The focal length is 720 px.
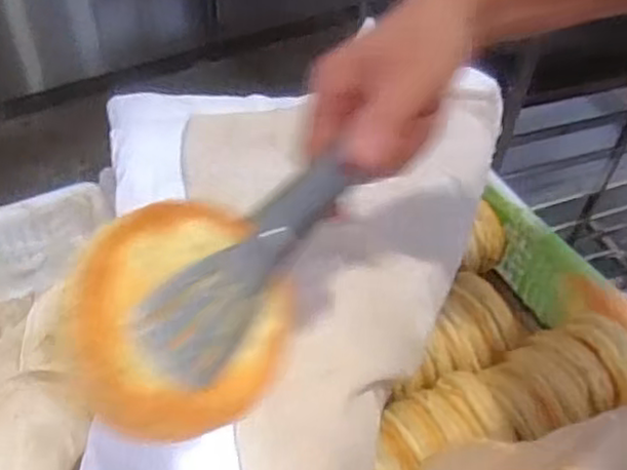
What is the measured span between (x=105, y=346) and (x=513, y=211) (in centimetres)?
61.3

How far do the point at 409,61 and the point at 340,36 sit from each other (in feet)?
8.043

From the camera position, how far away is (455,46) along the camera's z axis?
0.403 meters

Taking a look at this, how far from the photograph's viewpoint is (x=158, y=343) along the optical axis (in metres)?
0.287

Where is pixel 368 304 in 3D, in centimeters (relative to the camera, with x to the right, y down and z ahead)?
(4.5, 5.7, 58.5)

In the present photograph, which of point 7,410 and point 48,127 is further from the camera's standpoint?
point 48,127

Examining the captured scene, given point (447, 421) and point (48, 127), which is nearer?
point (447, 421)

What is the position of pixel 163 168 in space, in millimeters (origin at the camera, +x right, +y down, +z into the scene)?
(-144, -64, 688)

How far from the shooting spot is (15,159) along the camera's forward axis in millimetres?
2476

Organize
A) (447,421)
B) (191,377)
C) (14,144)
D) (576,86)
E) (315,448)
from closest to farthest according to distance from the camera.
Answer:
(191,377) → (315,448) → (447,421) → (576,86) → (14,144)

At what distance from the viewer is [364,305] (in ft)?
1.913

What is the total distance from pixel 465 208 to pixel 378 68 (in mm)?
312

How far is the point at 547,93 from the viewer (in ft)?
4.143

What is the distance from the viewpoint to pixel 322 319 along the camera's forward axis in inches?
21.93

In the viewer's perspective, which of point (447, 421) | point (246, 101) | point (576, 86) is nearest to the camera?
point (447, 421)

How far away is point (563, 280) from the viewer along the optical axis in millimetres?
750

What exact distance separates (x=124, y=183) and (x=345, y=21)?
2.178 m

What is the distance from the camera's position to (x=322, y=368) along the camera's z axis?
0.530 meters

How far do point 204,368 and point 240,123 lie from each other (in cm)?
42.2

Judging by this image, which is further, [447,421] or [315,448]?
[447,421]

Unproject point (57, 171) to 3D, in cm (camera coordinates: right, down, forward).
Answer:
(-79.7, -19.7, 223.0)

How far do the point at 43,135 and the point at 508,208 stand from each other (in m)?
1.745

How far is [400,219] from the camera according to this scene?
0.651m
